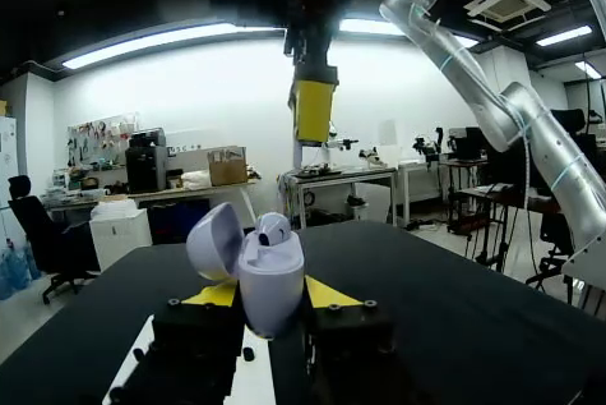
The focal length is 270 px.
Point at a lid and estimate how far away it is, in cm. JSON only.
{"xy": [209, 242], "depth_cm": 9.5}
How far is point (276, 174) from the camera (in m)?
3.080
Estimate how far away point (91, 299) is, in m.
0.353
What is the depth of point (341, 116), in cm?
313.1
